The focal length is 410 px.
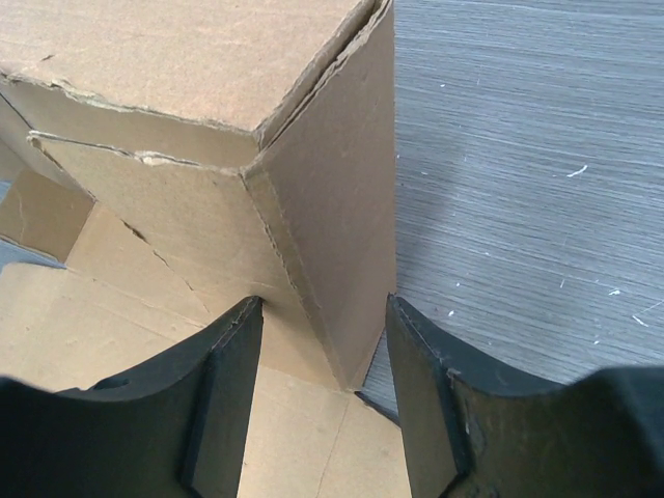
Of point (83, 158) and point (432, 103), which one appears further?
point (432, 103)

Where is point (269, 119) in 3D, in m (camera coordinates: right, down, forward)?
(-0.010, -0.024, 0.073)

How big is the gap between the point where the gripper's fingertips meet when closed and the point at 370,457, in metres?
0.131

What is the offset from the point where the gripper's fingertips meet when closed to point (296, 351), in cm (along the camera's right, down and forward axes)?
(-1.2, 2.8, 4.2)

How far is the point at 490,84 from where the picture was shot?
26.4 cm

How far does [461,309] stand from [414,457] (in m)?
0.148

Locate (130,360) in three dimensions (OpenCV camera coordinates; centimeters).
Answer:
(-13.9, 7.5, 28.6)

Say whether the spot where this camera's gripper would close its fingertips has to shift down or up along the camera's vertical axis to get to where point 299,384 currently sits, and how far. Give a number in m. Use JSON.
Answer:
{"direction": "down", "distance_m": 0.063}

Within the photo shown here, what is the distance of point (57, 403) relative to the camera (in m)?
0.043

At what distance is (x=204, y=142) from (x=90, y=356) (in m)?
0.281

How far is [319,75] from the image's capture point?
0.081 meters

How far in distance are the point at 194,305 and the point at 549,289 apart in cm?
22.5

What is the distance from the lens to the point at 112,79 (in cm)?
8.3

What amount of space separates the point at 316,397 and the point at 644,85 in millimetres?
269

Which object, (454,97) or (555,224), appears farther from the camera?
(454,97)

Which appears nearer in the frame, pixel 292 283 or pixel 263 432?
pixel 292 283

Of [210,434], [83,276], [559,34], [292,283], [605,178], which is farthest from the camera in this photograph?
[83,276]

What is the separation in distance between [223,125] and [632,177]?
0.248 metres

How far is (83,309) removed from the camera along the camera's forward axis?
30.9 centimetres

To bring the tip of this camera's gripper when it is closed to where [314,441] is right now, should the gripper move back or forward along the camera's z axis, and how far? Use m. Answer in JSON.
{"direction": "forward", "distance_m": 0.093}

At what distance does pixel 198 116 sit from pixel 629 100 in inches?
10.57

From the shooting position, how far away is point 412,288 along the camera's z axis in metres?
0.247

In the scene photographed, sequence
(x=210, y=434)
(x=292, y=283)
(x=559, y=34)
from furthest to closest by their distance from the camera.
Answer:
(x=559, y=34)
(x=292, y=283)
(x=210, y=434)

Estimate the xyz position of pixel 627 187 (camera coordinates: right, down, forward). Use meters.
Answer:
(0.170, -0.038, 0.228)

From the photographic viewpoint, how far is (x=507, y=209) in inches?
9.56

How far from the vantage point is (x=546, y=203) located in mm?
238

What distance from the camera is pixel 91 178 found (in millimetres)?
113
